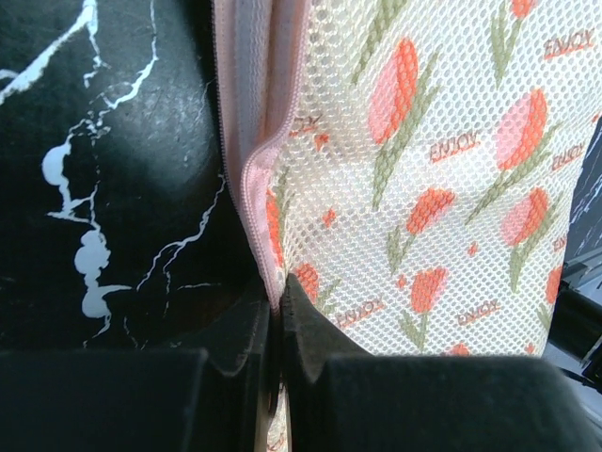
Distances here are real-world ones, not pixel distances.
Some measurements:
The vector from pixel 121,290 to pixel 188,298 has a length of 2.4 centimeters.
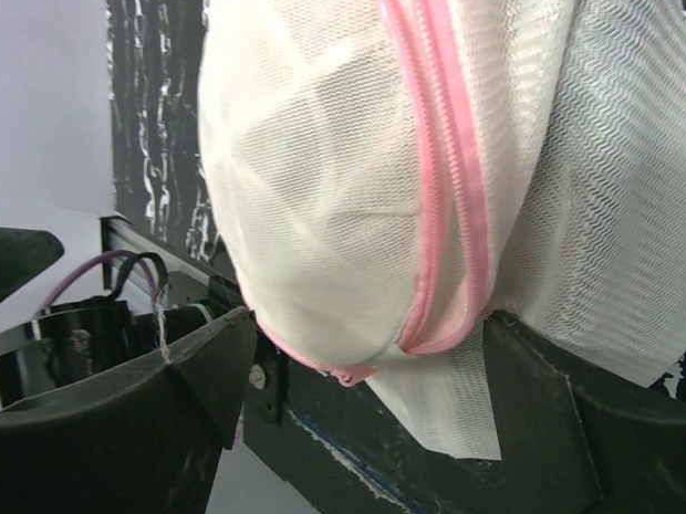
The vector from pixel 609,484 to pixel 167,484 has a length of 7.7 centimeters.
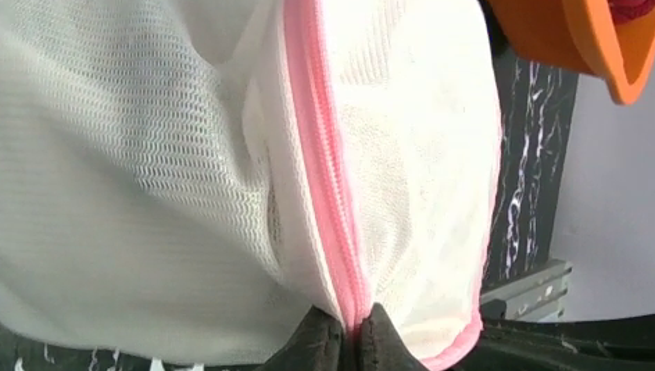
The vector from pixel 246,35 to pixel 494,342 has a length of 15.7 centimeters.
